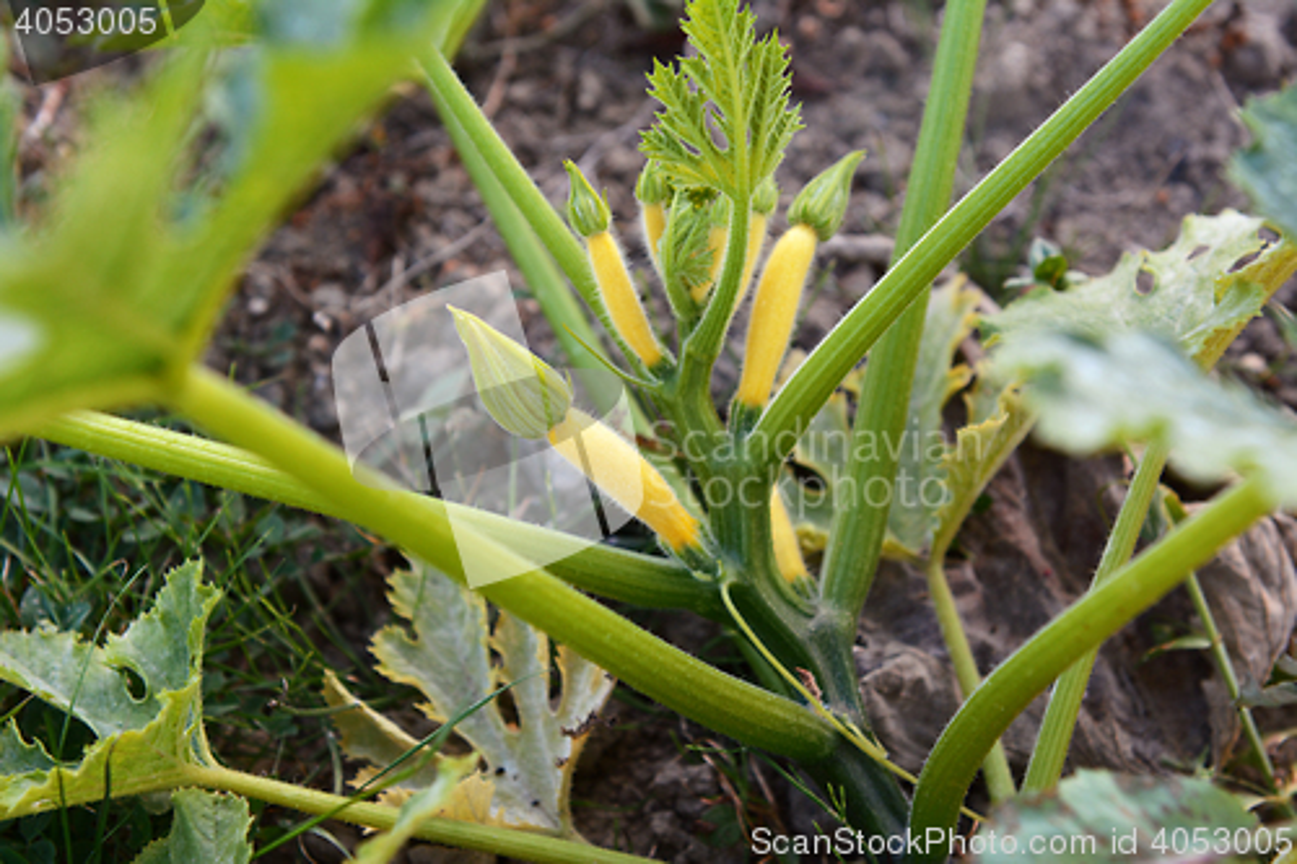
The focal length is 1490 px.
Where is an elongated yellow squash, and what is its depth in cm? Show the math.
Position in the image: (774, 312)
Edge pixels: (748, 406), (800, 224)
Size in pixels = √((800 - 748)² + (406 - 224)²) = 189 px
Actual size ≈ 6.0 cm
Distance = focal length × actual size / size in pixels = 1490 × 6.0 / 189 = 47.3 cm
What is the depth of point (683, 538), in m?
0.47
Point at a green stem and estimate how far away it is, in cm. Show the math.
Position in the image: (302, 496)
Edge pixels: (37, 429), (722, 605)
Size in pixels = √((722 - 37)² + (605 - 429)²) = 707 px
Actual size ≈ 20.6 cm
Distance = focal length × actual size / size in pixels = 1490 × 20.6 / 707 = 43.4 cm
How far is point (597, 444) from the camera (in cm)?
44.4
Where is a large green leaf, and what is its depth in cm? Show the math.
Position in the image: (470, 681)
Edge pixels: (392, 577), (569, 831)
Size in pixels = √((569 - 392)² + (831 - 577)²) = 310 px
Actual size ≈ 10.7 cm
Distance = focal length × actual size / size in pixels = 1490 × 10.7 / 310 = 51.4 cm
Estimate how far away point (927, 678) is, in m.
0.53
